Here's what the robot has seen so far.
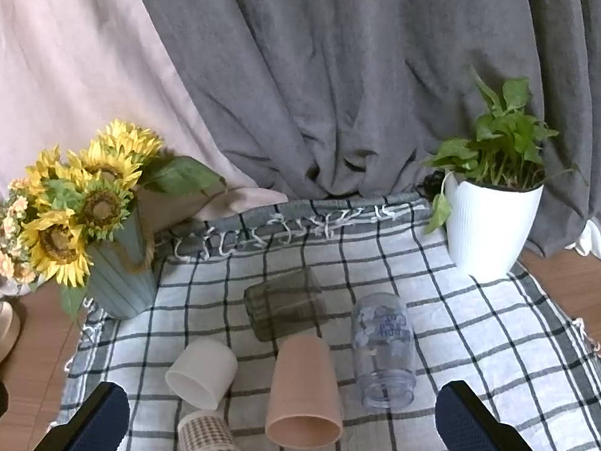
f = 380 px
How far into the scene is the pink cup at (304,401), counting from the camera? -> Approx. 33.5cm
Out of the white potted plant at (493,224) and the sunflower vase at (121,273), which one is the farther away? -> The sunflower vase
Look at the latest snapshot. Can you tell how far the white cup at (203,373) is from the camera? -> Approx. 38.8cm
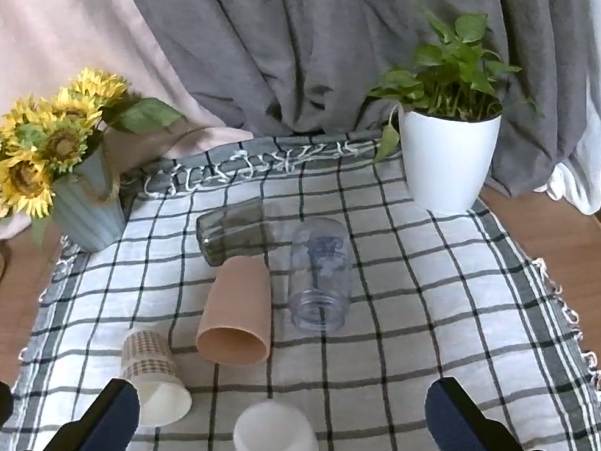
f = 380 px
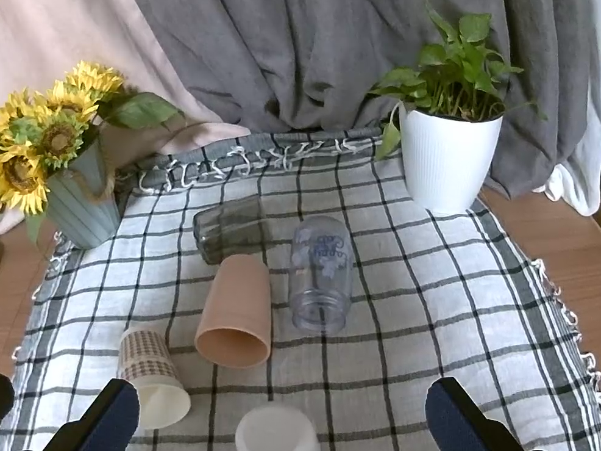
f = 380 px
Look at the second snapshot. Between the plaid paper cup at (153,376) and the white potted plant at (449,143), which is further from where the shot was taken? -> The white potted plant
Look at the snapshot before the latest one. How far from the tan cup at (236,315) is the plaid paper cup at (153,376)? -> Approx. 9.9cm
